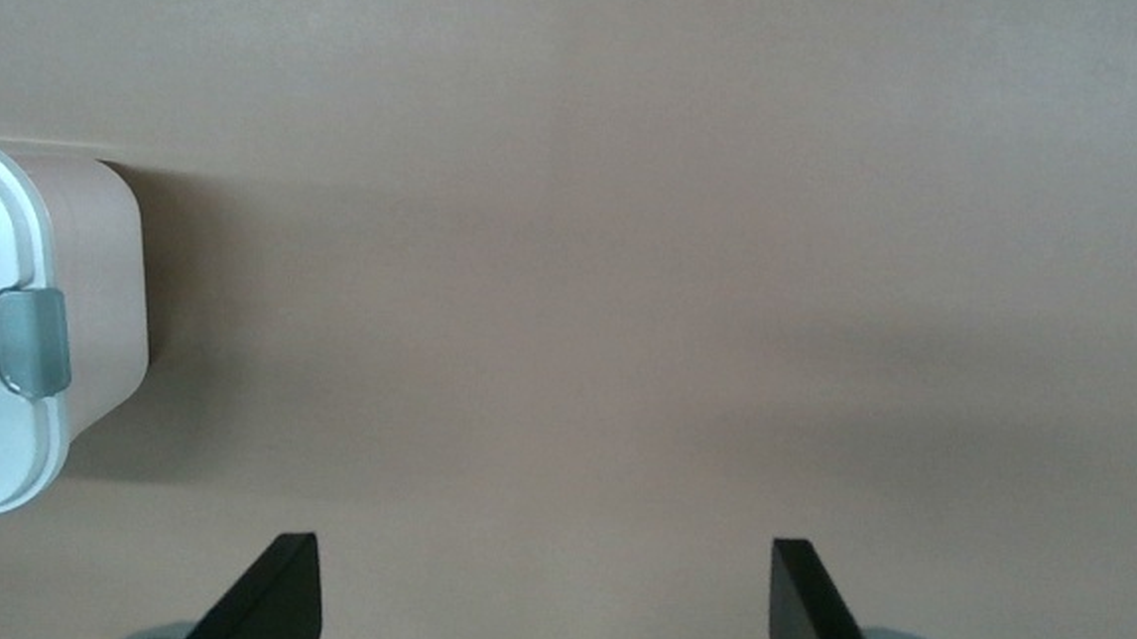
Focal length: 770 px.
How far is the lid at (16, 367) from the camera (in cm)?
47.1
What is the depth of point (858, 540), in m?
0.627
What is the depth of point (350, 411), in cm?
61.5
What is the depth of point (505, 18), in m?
0.552
